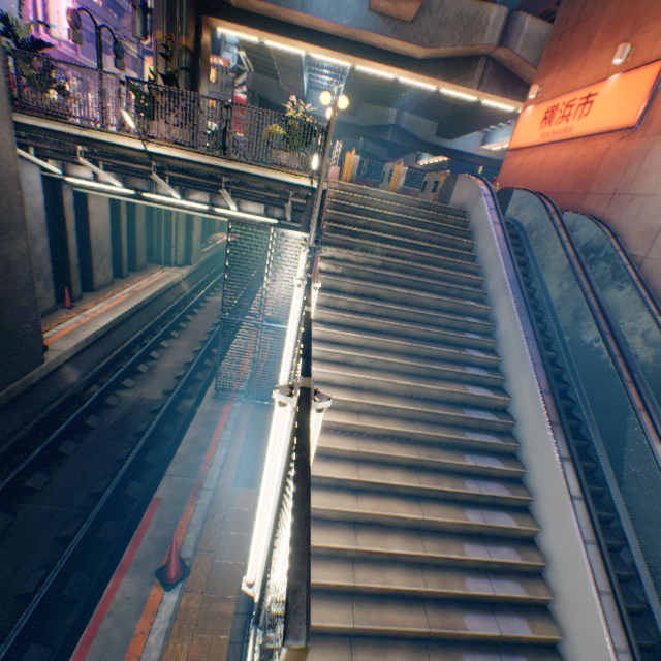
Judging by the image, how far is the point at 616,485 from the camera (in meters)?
6.07

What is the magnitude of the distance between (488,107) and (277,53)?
53.4 feet

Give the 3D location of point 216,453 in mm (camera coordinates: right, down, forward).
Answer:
(-2613, 2826, 7566)

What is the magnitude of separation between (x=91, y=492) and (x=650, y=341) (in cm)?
1326

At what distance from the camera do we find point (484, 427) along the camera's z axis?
6145 millimetres

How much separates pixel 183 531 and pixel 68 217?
11.8 m

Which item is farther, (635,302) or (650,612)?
(635,302)

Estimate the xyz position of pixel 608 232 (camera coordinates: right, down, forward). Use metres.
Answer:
(8.07, -2.83, 9.59)

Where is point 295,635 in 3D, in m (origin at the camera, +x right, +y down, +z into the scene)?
(-0.09, 0.77, 0.84)

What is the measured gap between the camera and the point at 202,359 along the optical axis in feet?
42.7

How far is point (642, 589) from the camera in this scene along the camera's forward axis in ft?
17.5

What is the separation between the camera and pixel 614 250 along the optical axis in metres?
9.00

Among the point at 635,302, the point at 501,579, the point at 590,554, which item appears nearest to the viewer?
the point at 590,554

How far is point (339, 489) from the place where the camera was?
5.12 m

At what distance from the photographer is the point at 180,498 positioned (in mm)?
6410

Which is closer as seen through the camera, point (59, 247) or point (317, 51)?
point (59, 247)

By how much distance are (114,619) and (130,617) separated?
0.67 ft

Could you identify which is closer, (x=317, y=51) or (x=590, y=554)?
(x=590, y=554)

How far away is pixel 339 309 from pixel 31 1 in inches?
1272

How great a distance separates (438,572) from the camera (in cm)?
478

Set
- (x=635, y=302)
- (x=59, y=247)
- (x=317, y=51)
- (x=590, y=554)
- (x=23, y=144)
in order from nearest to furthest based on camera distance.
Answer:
(x=590, y=554), (x=635, y=302), (x=23, y=144), (x=59, y=247), (x=317, y=51)

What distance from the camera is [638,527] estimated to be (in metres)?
5.60

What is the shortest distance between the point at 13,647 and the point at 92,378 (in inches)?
298
